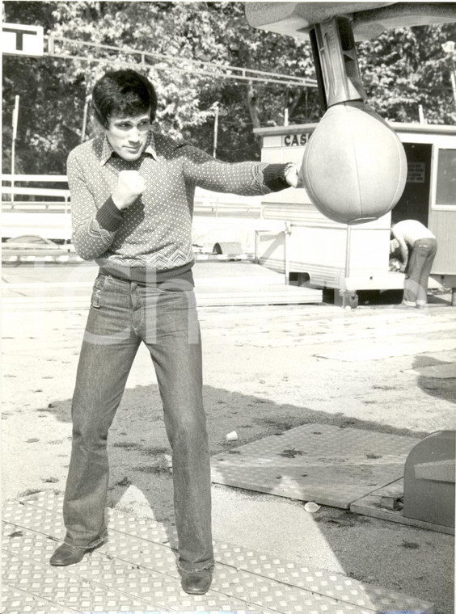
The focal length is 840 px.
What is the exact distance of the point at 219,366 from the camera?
785 cm

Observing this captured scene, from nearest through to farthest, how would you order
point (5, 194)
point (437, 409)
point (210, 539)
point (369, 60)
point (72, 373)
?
point (210, 539), point (437, 409), point (72, 373), point (5, 194), point (369, 60)

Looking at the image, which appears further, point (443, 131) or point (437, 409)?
point (443, 131)

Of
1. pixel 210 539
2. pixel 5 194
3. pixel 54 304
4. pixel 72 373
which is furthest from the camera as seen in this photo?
pixel 5 194

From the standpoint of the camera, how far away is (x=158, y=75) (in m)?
22.4

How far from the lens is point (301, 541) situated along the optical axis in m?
3.82

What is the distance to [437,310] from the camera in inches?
481

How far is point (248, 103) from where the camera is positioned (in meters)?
30.4

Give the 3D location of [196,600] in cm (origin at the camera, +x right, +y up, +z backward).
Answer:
(-12, -112, -320)

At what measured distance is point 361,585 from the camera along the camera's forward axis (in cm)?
333

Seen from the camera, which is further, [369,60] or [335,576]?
[369,60]

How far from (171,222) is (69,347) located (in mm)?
5584

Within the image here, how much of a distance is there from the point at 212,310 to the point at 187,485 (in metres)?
8.31

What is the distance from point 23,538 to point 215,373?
12.6 feet

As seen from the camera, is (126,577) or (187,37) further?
(187,37)

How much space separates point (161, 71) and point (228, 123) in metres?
11.1

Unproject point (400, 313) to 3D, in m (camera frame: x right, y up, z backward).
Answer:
(2.43, -0.09, -11.78)

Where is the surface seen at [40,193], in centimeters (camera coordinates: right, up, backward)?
(-406, 246, -1819)

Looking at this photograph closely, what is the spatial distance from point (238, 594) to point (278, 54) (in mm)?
26185

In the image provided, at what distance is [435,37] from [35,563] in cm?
2505

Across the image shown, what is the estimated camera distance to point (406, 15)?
3816 mm

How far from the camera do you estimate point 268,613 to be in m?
3.10

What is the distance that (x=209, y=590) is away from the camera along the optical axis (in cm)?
329
